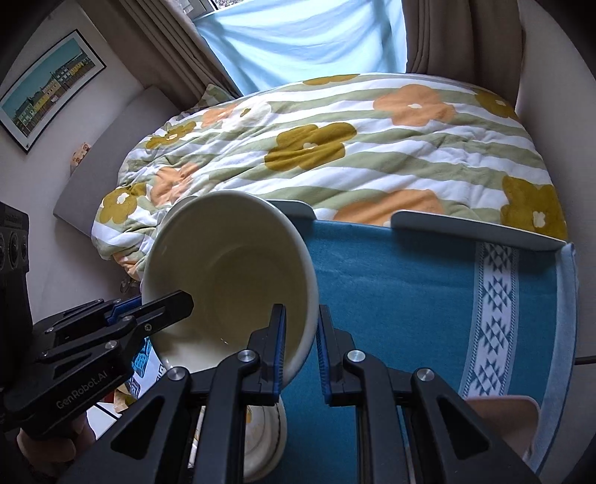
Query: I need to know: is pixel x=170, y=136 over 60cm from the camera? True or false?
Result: True.
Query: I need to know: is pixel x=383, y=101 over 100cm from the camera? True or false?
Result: False.
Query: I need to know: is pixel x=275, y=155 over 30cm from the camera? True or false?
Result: True.
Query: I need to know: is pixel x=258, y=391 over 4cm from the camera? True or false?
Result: True.
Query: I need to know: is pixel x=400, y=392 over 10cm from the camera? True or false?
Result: False.
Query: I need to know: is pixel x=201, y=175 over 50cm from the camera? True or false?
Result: True.
